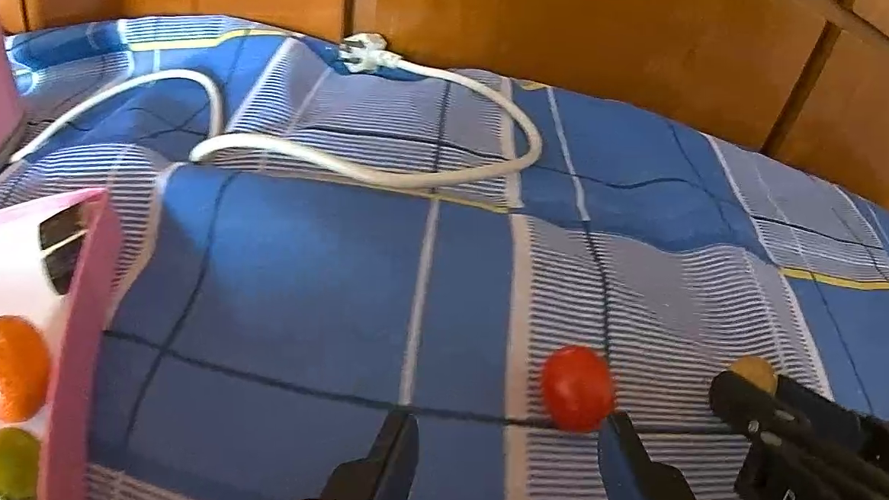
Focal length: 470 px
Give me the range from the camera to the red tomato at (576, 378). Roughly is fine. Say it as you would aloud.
fifteen centimetres
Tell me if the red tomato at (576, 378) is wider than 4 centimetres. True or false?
false
